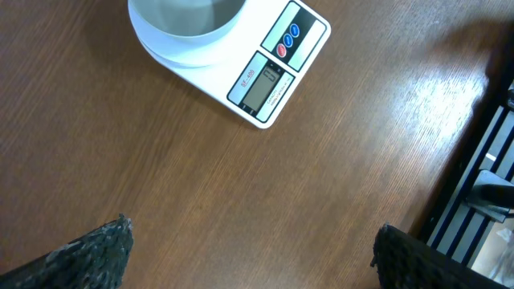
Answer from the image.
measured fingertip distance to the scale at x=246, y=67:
24.2 cm
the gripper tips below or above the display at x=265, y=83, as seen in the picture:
below
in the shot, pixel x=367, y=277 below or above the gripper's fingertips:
below
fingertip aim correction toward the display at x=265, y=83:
right 0.9 cm, up 0.2 cm
